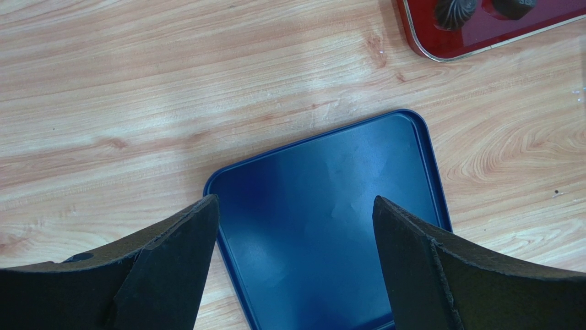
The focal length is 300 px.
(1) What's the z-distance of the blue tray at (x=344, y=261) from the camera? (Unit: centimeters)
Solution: approximately 25 cm
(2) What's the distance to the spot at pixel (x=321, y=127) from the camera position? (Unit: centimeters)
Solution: approximately 24 cm
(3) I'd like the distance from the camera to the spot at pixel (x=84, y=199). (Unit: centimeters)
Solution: approximately 22 cm
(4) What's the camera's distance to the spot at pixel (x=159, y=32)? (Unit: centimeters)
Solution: approximately 21 cm
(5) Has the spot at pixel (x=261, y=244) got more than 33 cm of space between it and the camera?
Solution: no
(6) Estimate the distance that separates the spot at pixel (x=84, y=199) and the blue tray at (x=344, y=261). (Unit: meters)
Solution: approximately 0.21 m
